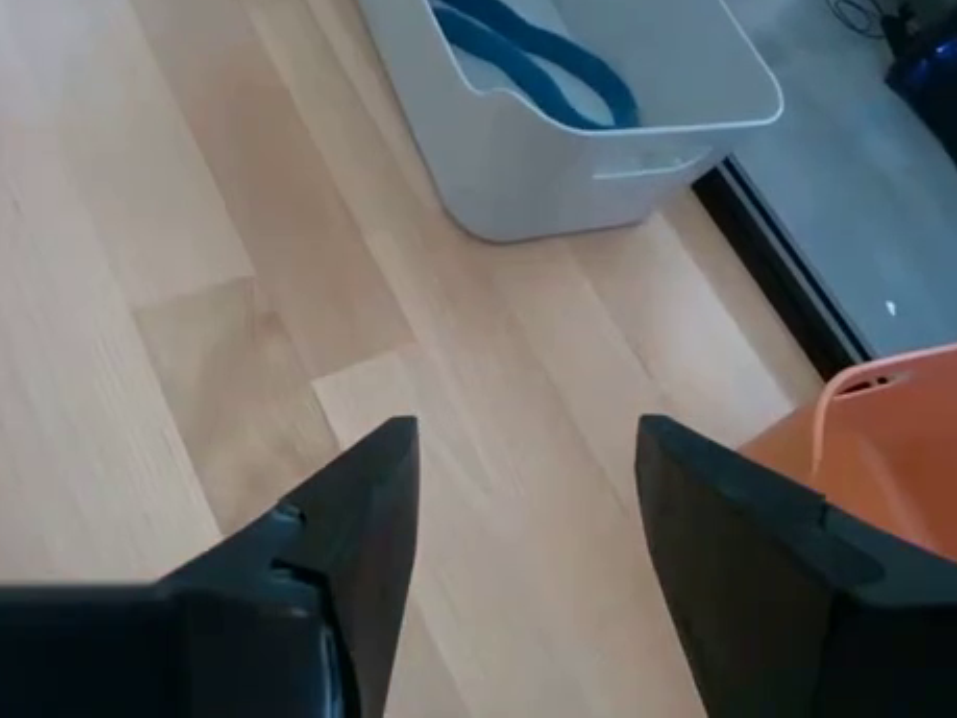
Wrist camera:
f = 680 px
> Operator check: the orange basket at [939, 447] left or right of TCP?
Easy: right.
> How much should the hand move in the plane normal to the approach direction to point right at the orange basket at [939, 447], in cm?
It's 20.6 cm to the right and 9.6 cm down in the gripper's frame.
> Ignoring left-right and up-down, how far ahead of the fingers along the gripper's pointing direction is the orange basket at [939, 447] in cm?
17.1 cm or so.
